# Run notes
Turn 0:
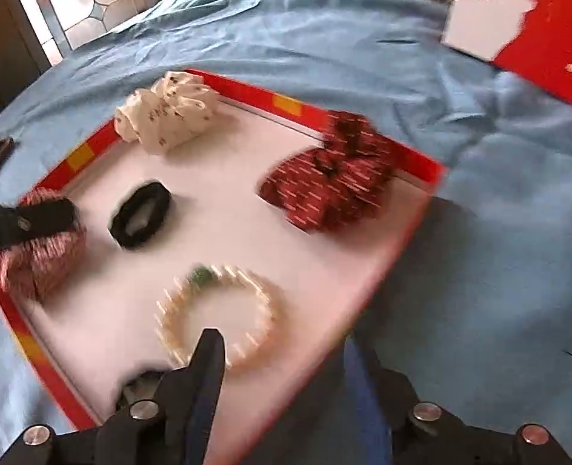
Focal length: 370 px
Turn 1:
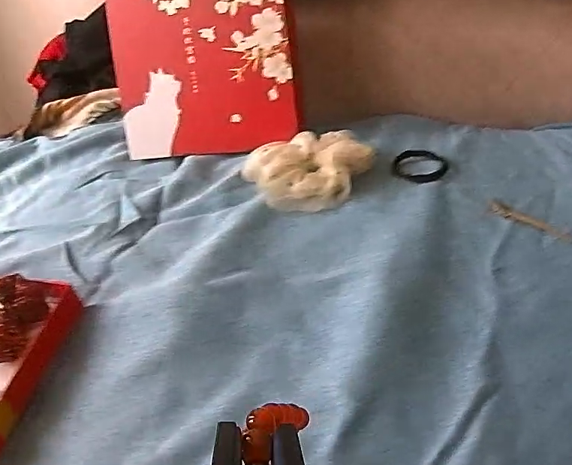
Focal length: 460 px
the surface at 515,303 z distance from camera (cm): 30.2
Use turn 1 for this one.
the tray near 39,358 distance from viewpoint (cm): 33.4
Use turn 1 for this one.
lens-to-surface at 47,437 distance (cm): 28.9
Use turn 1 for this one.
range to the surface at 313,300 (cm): 34.3
